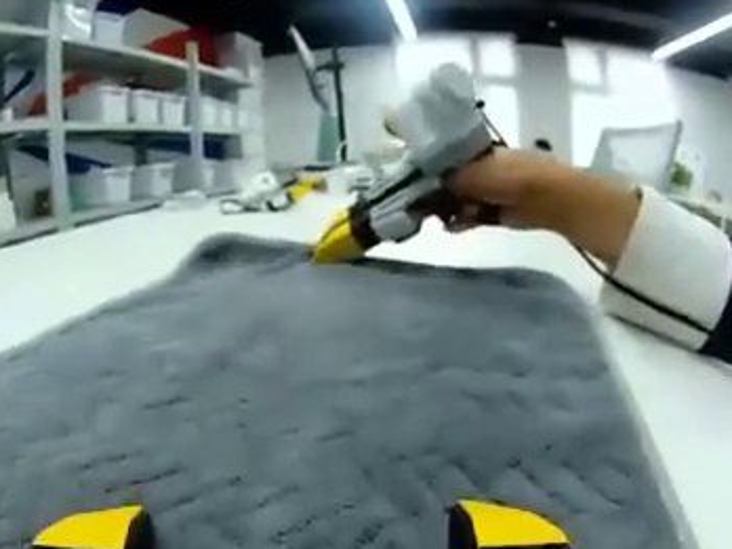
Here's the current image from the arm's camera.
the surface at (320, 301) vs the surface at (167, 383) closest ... surface at (167, 383)
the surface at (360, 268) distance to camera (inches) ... 15.0
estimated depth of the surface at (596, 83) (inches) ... 202.6
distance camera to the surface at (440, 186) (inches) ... 13.4
